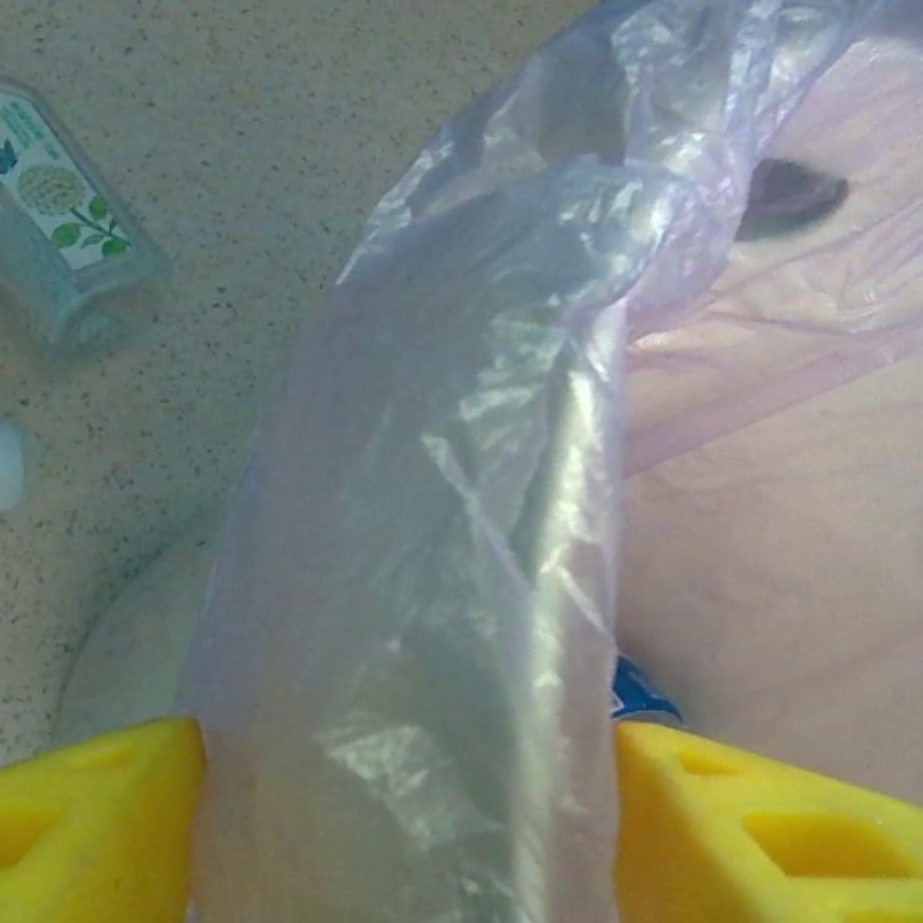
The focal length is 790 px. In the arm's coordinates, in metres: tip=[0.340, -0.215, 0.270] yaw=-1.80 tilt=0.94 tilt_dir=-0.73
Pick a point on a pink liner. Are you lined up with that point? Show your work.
Pink liner: at (432, 496)
Going straight down, the gripper lands at: (32, 737)
Offset right in the picture ~ -0.016 m (measured in the arm's xy plane; from this camera angle, the point appears right of the landing spot)
Offset up in the picture ~ 0.023 m
Picture right, in the arm's axes = (cos(yaw), sin(yaw)) = (cos(-1.80), sin(-1.80)) = (-0.227, -0.974)
Picture up, in the arm's axes = (-sin(yaw), cos(yaw)) = (0.974, -0.227)
Move = offset right * picture right + offset up * picture up = -0.016 * (-0.227, -0.974) + 0.023 * (0.974, -0.227) = (0.026, 0.010) m
New position = tip + move = (0.340, -0.215) + (0.026, 0.010) = (0.366, -0.205) m
Length of the move = sqrt(0.026**2 + 0.010**2) = 0.028 m
Lined up (within 0.02 m)? 0.028 >= 0.02, so no
